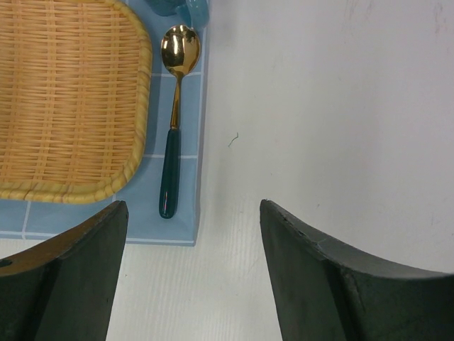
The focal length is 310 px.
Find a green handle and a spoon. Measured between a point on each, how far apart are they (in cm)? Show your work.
Green handle: pixel (171, 172), depth ≈ 29.1 cm
Spoon: pixel (181, 46), depth ≈ 28.6 cm
Difference across the image ≈ 11.8 cm
Depth difference = 29.1 - 28.6 = 0.5 cm
Total distance = √(difference across the image² + depth difference²) = √(11.8² + 0.5²) = 11.8 cm
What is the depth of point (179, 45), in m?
0.285
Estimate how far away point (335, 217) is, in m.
0.301
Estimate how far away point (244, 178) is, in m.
0.303
